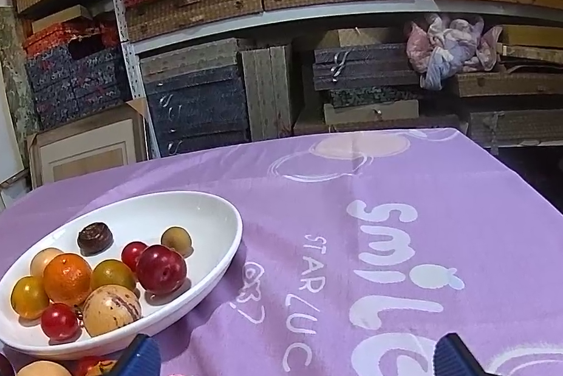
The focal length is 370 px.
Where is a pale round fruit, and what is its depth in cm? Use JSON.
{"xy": [111, 309], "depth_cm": 23.0}
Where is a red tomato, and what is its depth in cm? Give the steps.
Location: (161, 268)
Opposite edges: (151, 291), (170, 249)
Apparent size = √((170 − 151)² + (291 − 249)²) = 46 px
Real size ≈ 3.6 cm
Depth = focal length × real size / apparent size = 370 × 3.6 / 46 = 29.0 cm
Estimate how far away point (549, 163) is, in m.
1.232
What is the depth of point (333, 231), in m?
0.355
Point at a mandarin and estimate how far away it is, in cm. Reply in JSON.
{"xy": [67, 275], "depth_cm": 27.3}
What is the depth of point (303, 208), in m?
0.403
